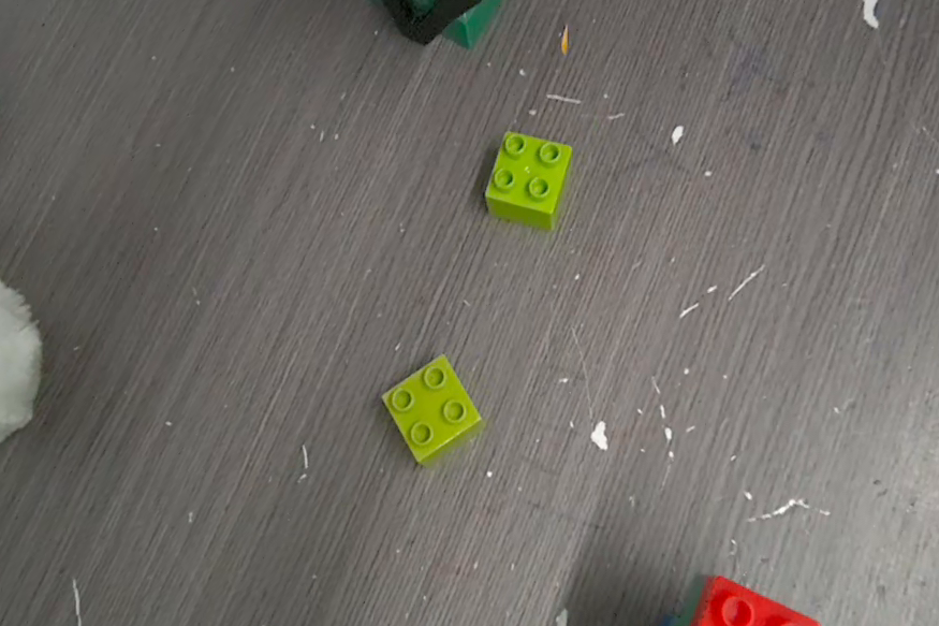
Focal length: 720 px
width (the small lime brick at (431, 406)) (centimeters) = 3
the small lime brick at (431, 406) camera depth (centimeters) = 30
